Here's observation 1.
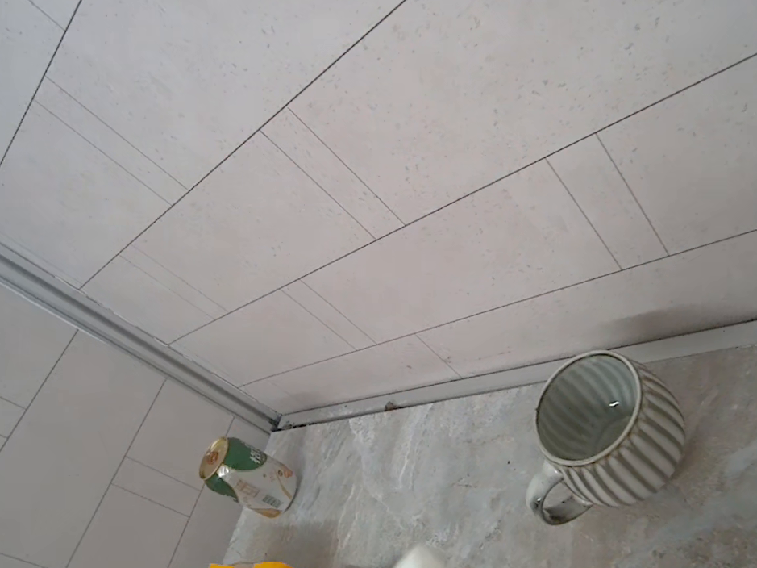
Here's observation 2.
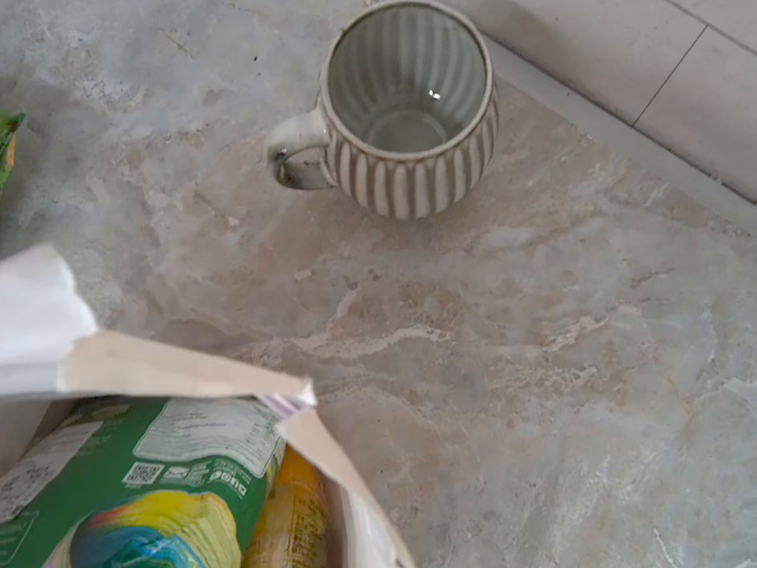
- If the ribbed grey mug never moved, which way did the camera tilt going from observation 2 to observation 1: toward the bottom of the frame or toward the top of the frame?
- toward the top of the frame
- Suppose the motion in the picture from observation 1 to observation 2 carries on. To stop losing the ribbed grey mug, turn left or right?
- left
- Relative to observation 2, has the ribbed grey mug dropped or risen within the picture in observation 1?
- dropped
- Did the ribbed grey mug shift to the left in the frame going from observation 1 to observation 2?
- yes
